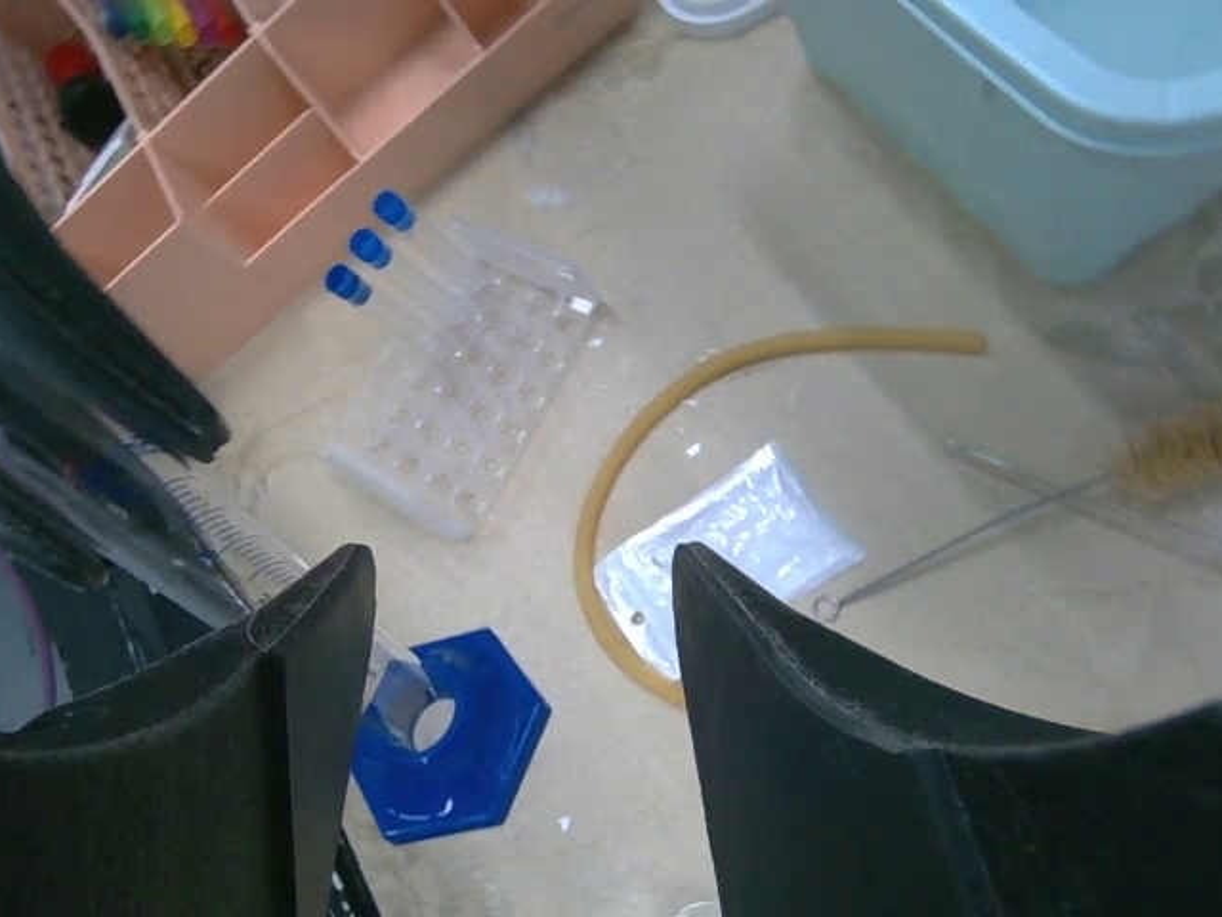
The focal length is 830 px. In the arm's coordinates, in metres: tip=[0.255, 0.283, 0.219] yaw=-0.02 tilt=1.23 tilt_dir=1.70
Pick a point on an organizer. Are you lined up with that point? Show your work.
Organizer: at (304, 119)
Going straight down, the gripper lands at: (726, 655)
Offset right in the picture ≈ -0.177 m
Offset up in the picture ≈ 0.261 m
Picture right, in the arm's axes = (cos(yaw), sin(yaw)) = (cos(-0.02), sin(-0.02)) = (1.000, -0.020)
Picture up, in the arm's axes = (-sin(yaw), cos(yaw)) = (0.020, 1.000)
Move = offset right × picture right + offset up × picture up = -0.177 × (1.000, -0.020) + 0.261 × (0.020, 1.000) = (-0.172, 0.265) m
Goal = tip + move = (0.255, 0.283) + (-0.172, 0.265) = (0.083, 0.548) m
Length of the move = √((-0.172)² + 0.265²) = 0.316 m
Lined up (within 0.02 m)? 0.316 ≥ 0.02, so no
